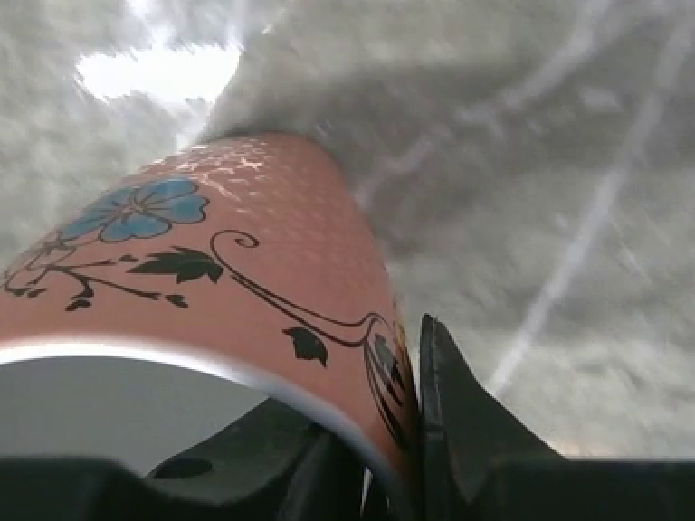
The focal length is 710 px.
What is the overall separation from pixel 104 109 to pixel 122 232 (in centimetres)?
9.2

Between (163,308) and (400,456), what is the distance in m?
0.04

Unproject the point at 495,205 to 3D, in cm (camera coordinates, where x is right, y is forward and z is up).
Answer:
(3.8, 18.1, 1.4)

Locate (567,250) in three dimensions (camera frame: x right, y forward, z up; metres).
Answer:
(0.058, 0.184, 0.003)

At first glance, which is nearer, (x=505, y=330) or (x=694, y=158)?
(x=694, y=158)

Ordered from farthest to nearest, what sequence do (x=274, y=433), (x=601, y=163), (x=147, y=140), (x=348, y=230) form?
(x=147, y=140)
(x=601, y=163)
(x=348, y=230)
(x=274, y=433)

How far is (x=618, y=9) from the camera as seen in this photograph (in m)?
0.14

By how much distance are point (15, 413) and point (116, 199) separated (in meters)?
0.04

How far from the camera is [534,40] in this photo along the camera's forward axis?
0.15 m

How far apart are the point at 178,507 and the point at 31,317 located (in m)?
0.06

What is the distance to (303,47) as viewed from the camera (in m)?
0.17

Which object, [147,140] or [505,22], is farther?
[147,140]

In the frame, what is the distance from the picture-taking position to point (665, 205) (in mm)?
169

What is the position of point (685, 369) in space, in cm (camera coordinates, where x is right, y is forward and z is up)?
(9.8, 19.8, -3.2)

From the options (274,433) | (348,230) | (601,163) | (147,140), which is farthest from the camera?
(147,140)

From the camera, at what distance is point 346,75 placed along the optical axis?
16.9 cm

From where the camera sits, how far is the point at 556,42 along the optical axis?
15.3 centimetres

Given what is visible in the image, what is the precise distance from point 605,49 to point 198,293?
10.6cm

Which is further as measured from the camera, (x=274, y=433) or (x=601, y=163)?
(x=601, y=163)

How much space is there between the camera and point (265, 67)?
0.568ft

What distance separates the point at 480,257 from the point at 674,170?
2.15 inches

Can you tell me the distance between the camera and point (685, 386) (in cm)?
20.1

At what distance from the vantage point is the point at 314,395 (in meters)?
0.09
